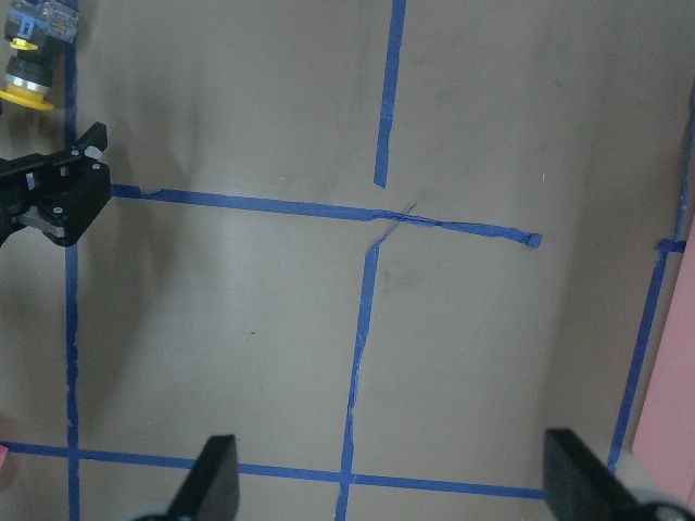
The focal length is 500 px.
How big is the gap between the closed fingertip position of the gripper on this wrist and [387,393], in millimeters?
288

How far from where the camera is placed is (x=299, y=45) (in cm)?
37.9

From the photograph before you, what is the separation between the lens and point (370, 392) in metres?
0.440

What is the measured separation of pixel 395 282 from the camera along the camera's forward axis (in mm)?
420

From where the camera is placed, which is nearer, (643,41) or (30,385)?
(643,41)

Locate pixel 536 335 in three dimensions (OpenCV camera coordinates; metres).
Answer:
(0.157, 0.068, 0.430)

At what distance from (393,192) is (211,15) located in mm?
192

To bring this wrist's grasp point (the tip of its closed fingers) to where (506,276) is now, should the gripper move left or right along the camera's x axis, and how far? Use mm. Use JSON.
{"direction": "right", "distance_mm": 116}

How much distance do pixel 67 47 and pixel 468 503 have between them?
0.512 m

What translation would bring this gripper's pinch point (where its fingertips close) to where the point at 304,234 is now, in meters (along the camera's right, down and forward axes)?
(-0.051, -0.078, 0.251)

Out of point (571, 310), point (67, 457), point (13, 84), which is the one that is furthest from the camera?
point (67, 457)

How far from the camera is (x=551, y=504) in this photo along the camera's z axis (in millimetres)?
141

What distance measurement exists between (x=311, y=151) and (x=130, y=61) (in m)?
0.152

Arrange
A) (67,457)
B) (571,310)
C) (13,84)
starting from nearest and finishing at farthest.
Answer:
(13,84), (571,310), (67,457)

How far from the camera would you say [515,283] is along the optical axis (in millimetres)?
420

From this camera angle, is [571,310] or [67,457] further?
[67,457]

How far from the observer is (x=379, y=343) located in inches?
16.97

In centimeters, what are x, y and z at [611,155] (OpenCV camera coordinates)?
(20.4, -8.0, 39.7)

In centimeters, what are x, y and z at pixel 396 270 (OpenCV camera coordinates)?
(3.6, 1.1, 41.7)

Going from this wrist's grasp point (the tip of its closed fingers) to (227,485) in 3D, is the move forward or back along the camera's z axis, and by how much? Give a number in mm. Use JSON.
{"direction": "back", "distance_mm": 26}

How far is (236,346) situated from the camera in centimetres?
43.1

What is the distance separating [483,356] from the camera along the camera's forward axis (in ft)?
1.422

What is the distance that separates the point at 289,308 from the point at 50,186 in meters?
0.196

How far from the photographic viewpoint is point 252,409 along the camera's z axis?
0.444 metres

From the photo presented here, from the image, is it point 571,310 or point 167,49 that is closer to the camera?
point 167,49

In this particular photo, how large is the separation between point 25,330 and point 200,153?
21.8 cm

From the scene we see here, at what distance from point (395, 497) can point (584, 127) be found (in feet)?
1.183
